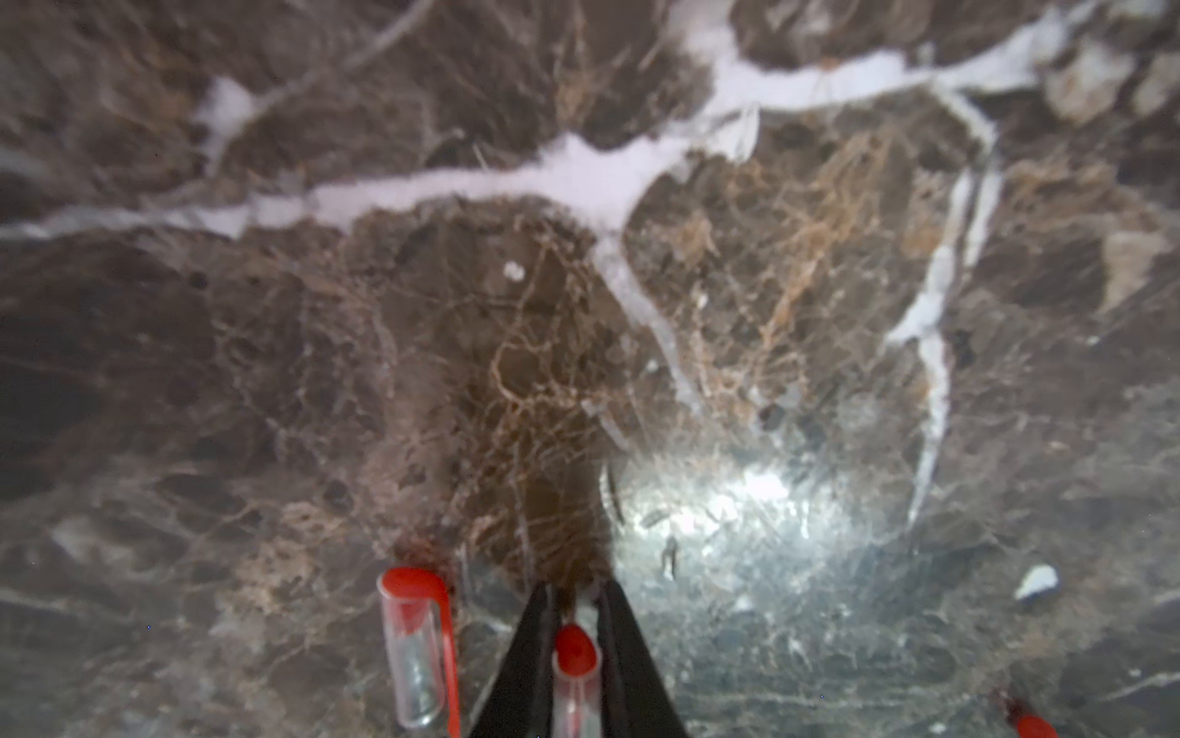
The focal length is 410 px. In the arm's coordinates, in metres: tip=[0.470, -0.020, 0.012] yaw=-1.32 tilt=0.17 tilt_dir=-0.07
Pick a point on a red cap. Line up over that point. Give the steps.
Red cap: pixel (574, 665)
Spot straight below the gripper: (570, 607)
Error right in the picture ≈ 0.000 m
Error up in the picture ≈ -0.003 m
Picture right, in the arm's axes = (cos(yaw), sin(yaw)) = (cos(-1.32), sin(-1.32)) = (0.248, -0.969)
Picture up, in the arm's axes = (-sin(yaw), cos(yaw)) = (0.969, 0.248)
Move = error right × picture right + error up × picture up = 0.000 × (0.248, -0.969) + (-0.003) × (0.969, 0.248) = (-0.003, -0.001) m
Goal = tip + move = (0.470, -0.020) + (-0.003, -0.001) = (0.467, -0.021) m
Length of the move = √((-0.003)² + (-0.001)²) = 0.003 m
Lined up to begin with (within 0.02 m)? 0.003 < 0.02, so yes
